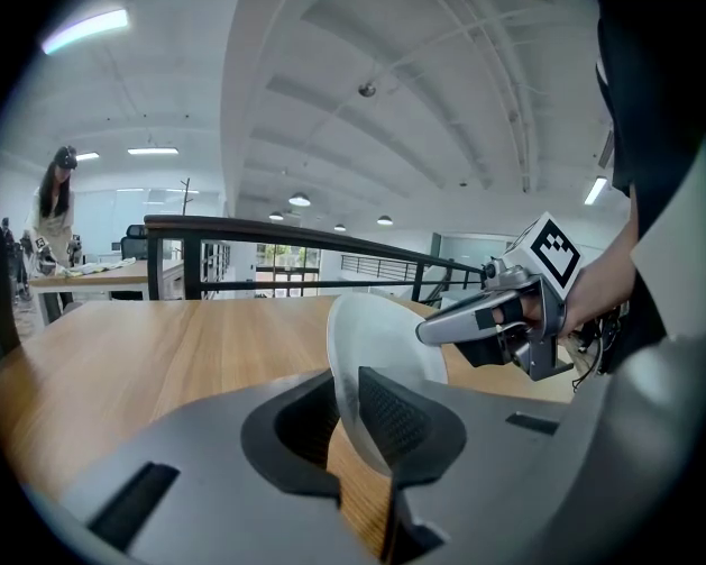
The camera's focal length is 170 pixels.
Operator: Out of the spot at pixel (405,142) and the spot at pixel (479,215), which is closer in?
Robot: The spot at pixel (405,142)
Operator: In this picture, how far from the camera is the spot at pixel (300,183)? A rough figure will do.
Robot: 5.5 m
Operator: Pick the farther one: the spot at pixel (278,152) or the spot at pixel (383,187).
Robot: The spot at pixel (383,187)
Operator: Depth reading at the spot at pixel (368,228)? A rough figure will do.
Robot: 7.7 m
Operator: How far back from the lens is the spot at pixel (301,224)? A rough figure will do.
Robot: 7.3 m
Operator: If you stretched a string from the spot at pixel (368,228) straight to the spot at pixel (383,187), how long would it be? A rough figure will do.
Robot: 2.4 m
